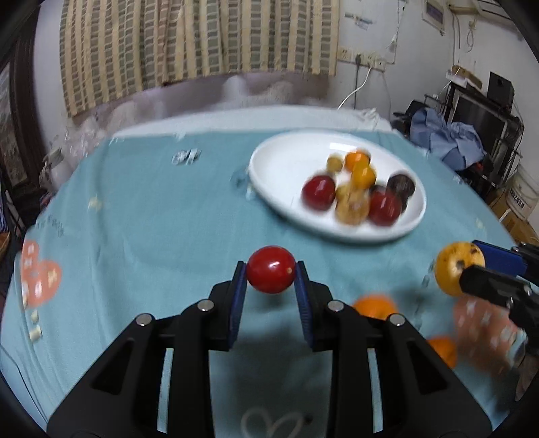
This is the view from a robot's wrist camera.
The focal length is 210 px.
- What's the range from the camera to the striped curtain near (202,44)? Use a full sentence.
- The photo places the striped curtain near (202,44) at a depth of 60.7 cm.
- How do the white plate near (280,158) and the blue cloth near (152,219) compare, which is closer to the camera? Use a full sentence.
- Between the white plate near (280,158) and the blue cloth near (152,219), the one closer to the camera is the blue cloth.
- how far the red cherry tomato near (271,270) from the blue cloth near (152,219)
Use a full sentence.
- The vector from the red cherry tomato near (271,270) to the blue cloth near (152,219) has a length of 19.3 cm.
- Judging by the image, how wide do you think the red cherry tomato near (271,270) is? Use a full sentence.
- The real width of the red cherry tomato near (271,270) is roughly 2.6 cm.
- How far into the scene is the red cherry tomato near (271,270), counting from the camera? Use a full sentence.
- Relative to the camera, the red cherry tomato near (271,270) sits at a depth of 10.4 cm.
